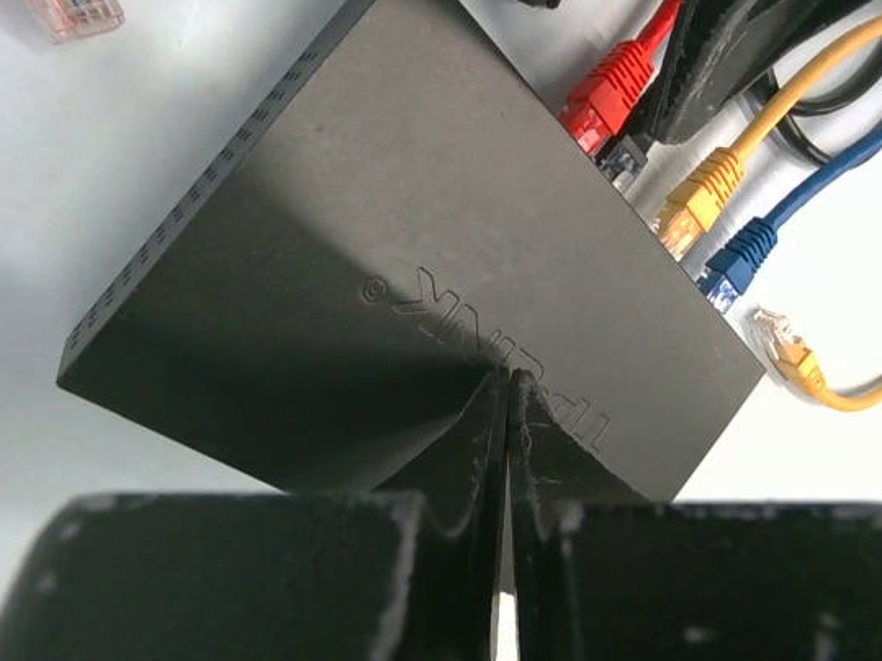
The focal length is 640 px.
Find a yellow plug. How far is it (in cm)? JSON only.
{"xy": [693, 206], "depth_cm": 18.3}
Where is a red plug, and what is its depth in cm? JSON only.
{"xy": [601, 100], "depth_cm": 15.8}
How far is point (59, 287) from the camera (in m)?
0.124
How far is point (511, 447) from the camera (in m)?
0.102
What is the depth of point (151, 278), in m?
0.110
